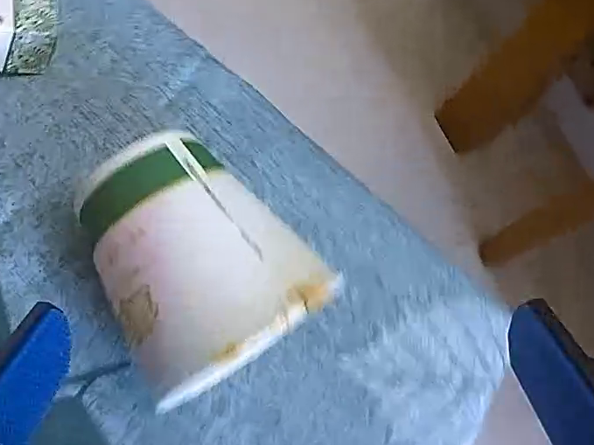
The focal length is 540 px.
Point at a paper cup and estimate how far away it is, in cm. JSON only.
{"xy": [205, 279], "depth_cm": 14.9}
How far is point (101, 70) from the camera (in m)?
0.23
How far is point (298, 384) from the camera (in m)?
0.20
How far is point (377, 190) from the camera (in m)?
0.86
